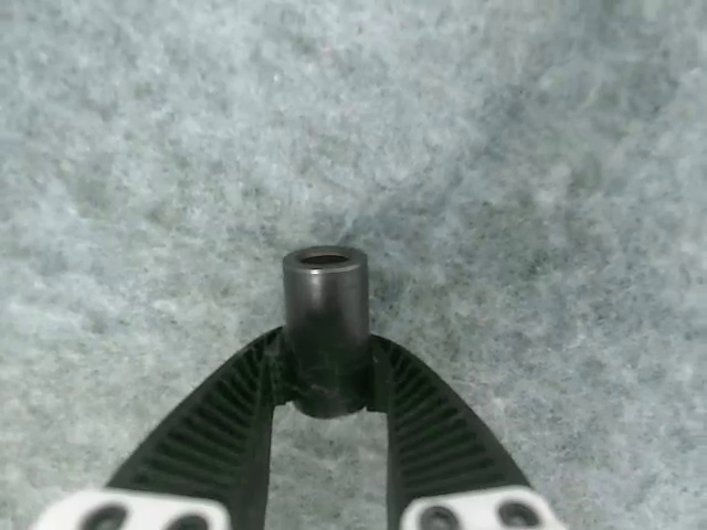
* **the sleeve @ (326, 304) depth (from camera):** 10.4 cm
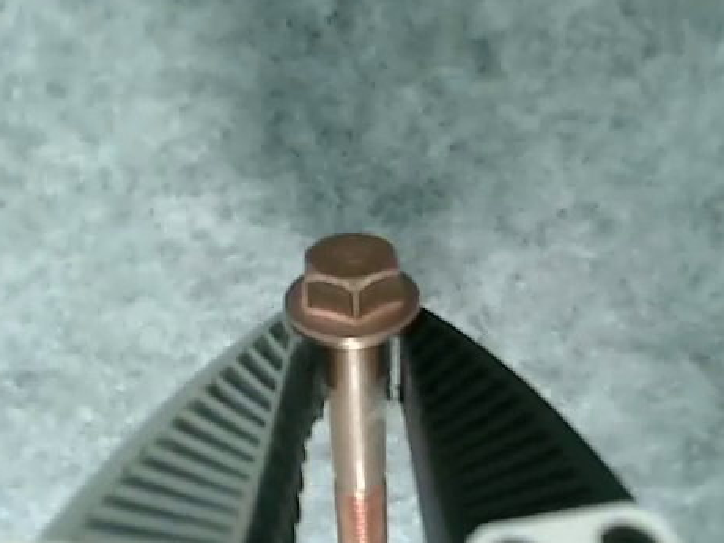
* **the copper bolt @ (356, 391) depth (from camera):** 11.7 cm
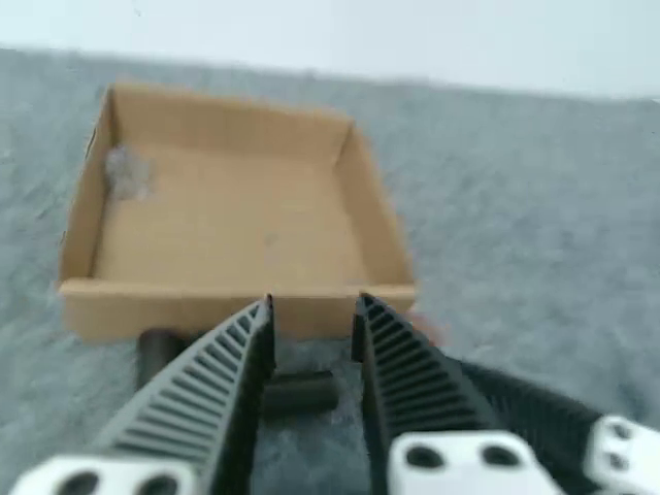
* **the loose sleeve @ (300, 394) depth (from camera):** 19.9 cm
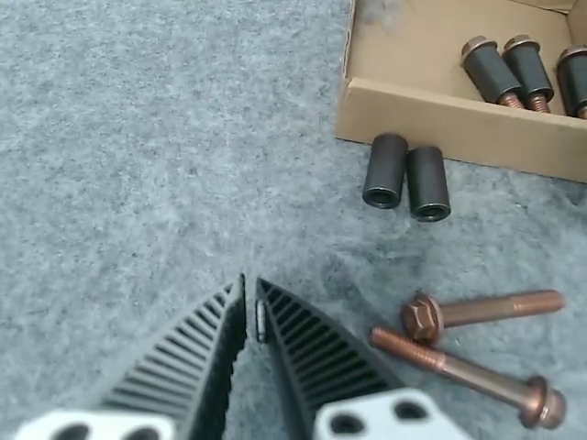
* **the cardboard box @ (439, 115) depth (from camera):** 19.3 cm
